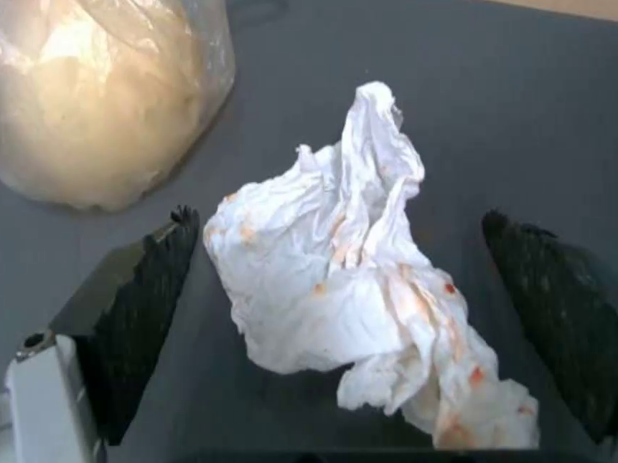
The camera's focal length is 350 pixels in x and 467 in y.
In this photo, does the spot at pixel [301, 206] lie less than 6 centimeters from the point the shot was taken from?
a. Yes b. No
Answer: b
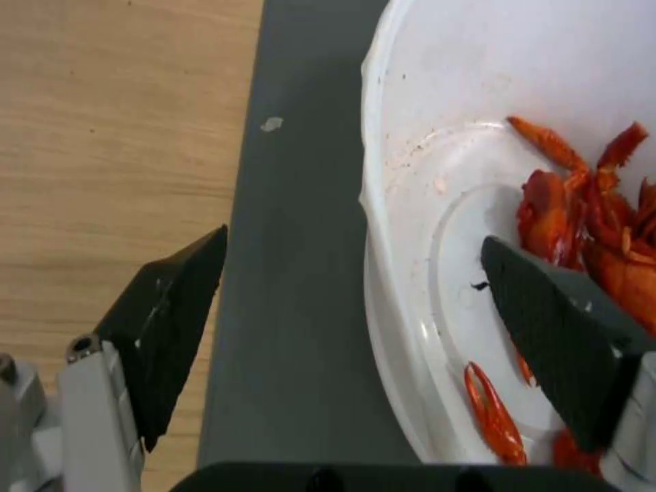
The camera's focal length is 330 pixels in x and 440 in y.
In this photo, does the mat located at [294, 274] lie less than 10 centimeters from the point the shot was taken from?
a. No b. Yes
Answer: a
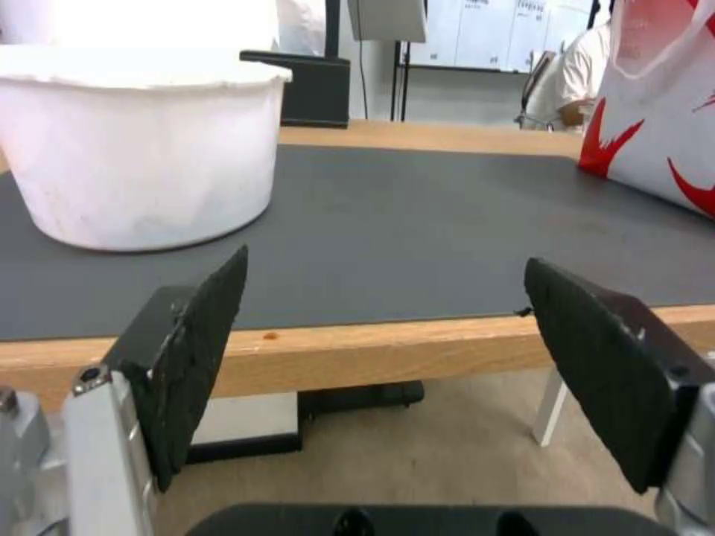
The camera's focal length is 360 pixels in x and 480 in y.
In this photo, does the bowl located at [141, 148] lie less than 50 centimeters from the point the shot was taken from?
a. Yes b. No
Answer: a
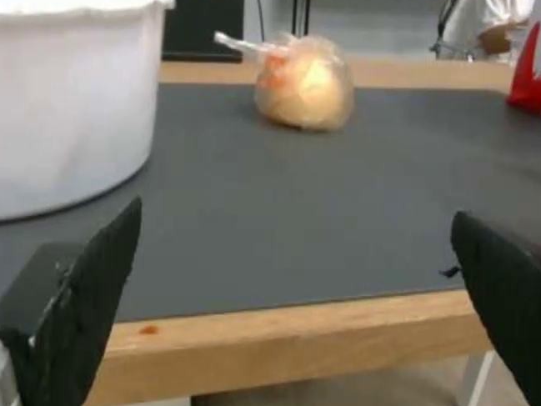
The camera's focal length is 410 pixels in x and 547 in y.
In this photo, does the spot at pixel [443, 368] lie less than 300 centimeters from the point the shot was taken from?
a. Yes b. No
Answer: a
